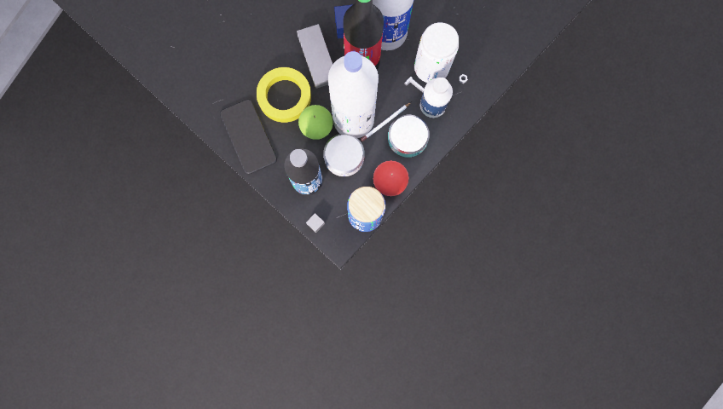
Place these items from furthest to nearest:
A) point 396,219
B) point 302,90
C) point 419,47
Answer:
1. point 396,219
2. point 302,90
3. point 419,47

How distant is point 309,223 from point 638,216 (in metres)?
1.481

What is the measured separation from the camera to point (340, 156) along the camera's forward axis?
1.228 m

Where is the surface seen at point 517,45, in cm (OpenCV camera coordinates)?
(34.0, -34.8, 130.8)

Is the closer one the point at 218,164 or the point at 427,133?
the point at 427,133

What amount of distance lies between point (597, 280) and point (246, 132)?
1.464m

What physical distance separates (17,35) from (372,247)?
1.558m

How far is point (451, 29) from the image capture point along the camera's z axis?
3.810 feet

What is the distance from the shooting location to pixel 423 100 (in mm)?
1230

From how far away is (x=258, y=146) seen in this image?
1.257 m

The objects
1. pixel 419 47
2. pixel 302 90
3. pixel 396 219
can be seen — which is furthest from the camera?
pixel 396 219

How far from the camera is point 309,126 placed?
1.211 m

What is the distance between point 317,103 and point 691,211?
63.26 inches

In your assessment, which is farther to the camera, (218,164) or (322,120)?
(218,164)

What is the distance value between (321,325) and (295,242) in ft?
1.010

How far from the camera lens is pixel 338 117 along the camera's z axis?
115.7 cm

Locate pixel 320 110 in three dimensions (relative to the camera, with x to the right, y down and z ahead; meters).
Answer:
(-0.084, -0.192, 1.216)

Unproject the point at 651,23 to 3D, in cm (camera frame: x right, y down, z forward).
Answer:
(112.1, -69.9, 231.0)

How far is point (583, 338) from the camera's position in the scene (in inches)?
83.12

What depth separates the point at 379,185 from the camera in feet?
3.936

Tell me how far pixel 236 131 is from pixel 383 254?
101.1 cm

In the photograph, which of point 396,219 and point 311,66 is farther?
point 396,219

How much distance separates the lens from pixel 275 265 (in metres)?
2.143
